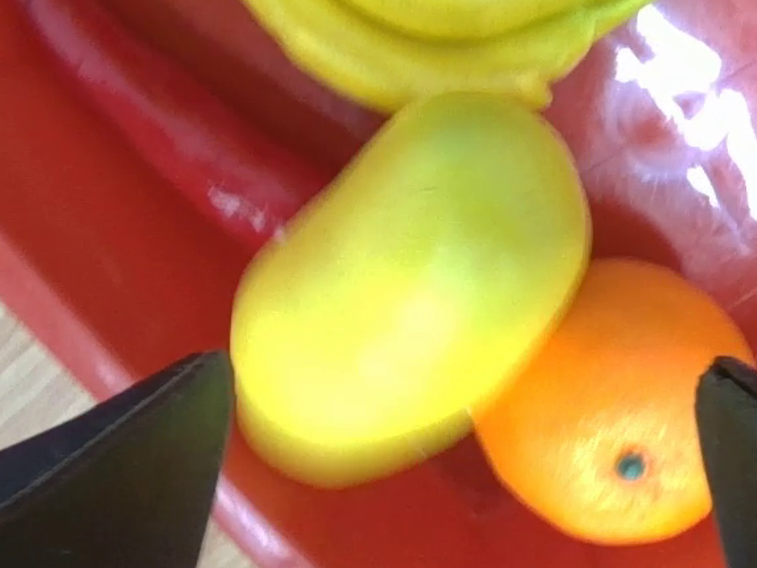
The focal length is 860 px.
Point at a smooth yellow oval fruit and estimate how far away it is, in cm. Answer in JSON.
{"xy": [403, 296], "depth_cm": 17.7}
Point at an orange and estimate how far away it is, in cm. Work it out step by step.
Position in the image: (585, 432)
Edges: (548, 520), (714, 303)
Apparent size = sqrt((714 - 548)^2 + (520 - 303)^2) = 273 px
Physical size ≈ 7.0 cm
Depth = focal length * physical size / apparent size = 860 * 7.0 / 273 = 22.1 cm
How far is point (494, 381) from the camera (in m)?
0.196
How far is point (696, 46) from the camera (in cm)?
23.7
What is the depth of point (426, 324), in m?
0.179
